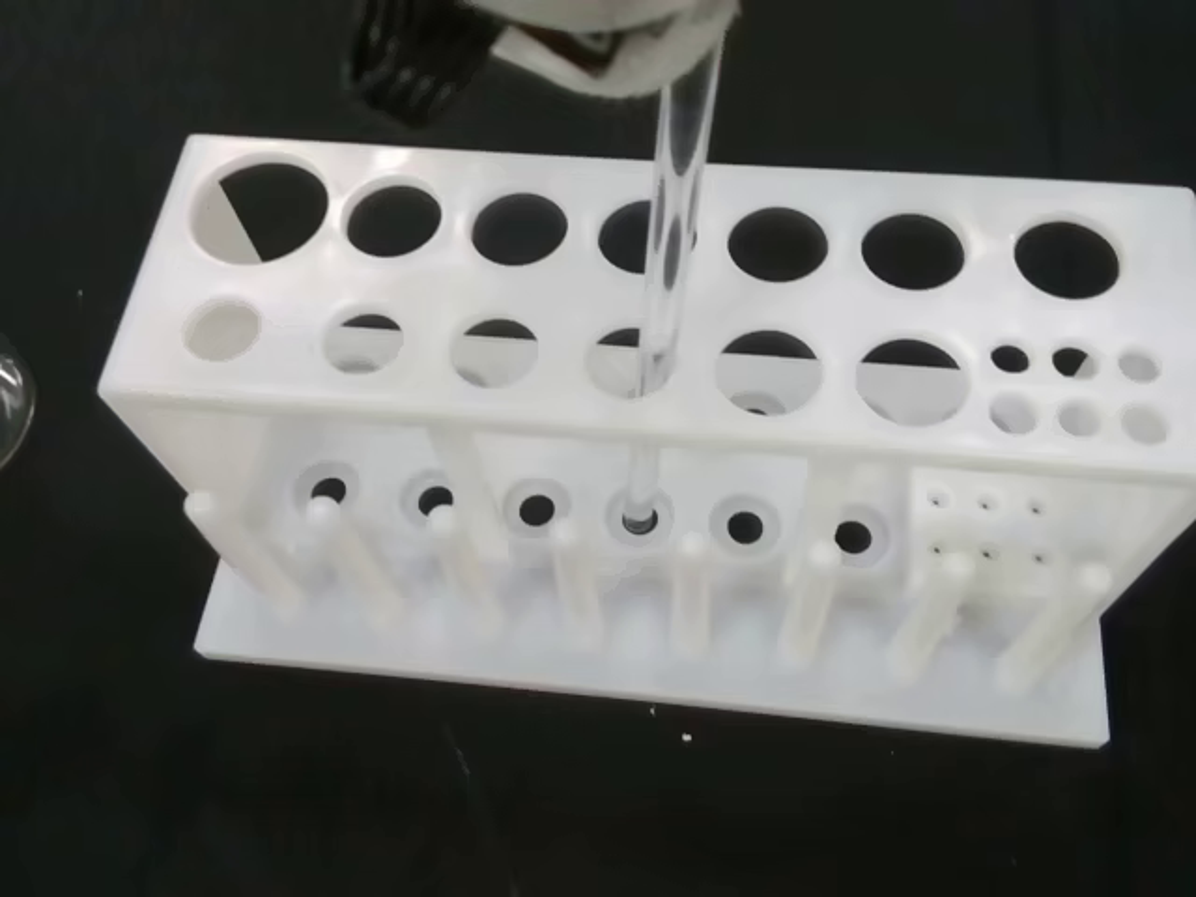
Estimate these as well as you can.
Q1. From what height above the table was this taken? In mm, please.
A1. 288 mm

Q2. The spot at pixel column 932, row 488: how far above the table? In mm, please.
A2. 21 mm

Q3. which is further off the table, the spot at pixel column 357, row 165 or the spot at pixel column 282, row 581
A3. the spot at pixel column 357, row 165

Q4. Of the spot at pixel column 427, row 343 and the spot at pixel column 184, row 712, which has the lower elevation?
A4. the spot at pixel column 184, row 712

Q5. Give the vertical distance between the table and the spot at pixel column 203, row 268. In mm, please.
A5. 89 mm

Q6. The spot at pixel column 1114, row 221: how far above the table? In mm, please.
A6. 92 mm

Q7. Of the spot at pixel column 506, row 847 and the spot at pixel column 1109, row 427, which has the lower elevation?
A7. the spot at pixel column 506, row 847

